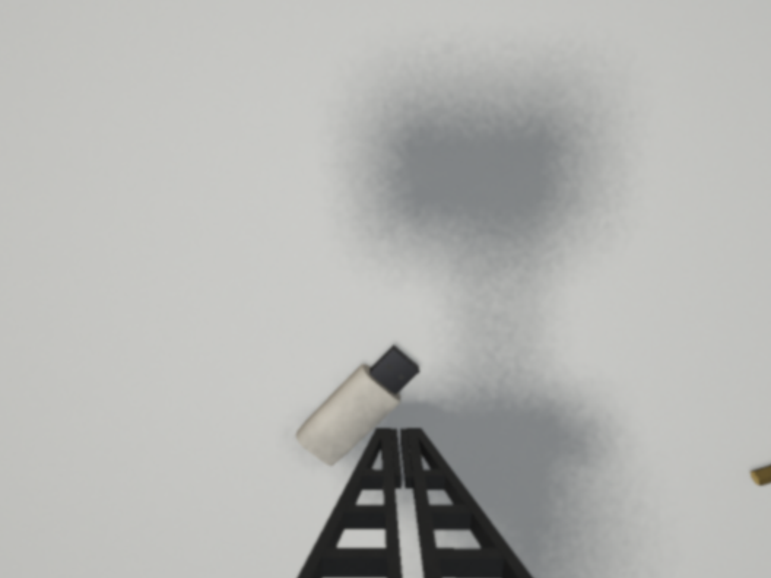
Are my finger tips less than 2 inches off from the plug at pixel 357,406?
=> yep
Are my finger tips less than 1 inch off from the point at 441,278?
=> nope
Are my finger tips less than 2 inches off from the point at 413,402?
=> yep
